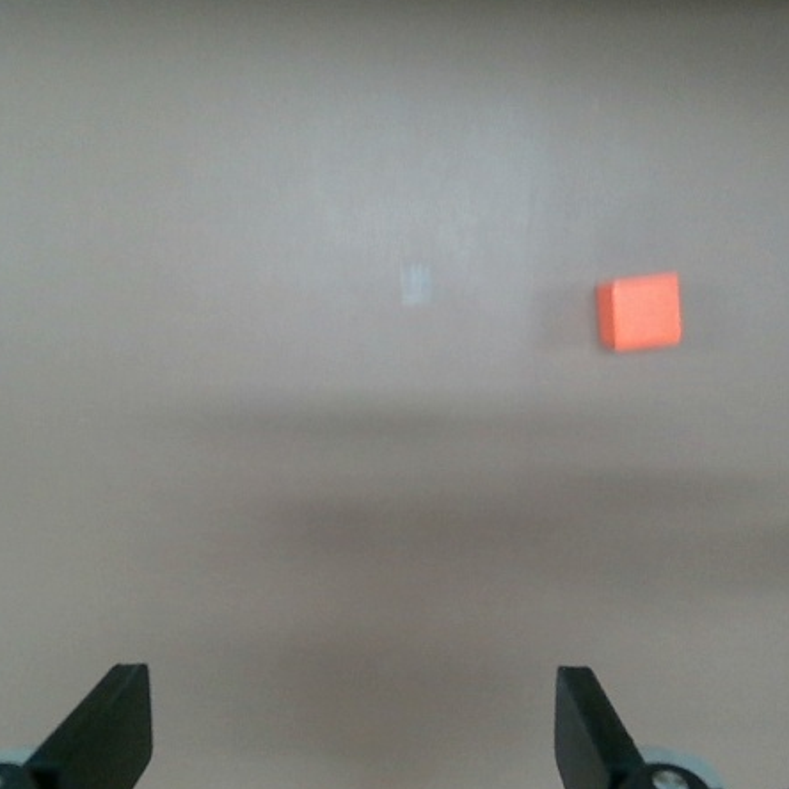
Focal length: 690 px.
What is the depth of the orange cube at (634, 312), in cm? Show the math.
True size ≈ 5.8 cm
Edge pixels: (599, 316), (679, 308)
Size in the image = sqrt((679 - 599)^2 + (316 - 308)^2) = 80 px
Depth = focal length * true size / size in the image = 690 * 5.8 / 80 = 50.0 cm
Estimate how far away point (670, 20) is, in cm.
52.0
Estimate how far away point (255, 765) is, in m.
0.652
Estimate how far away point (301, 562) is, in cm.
61.2
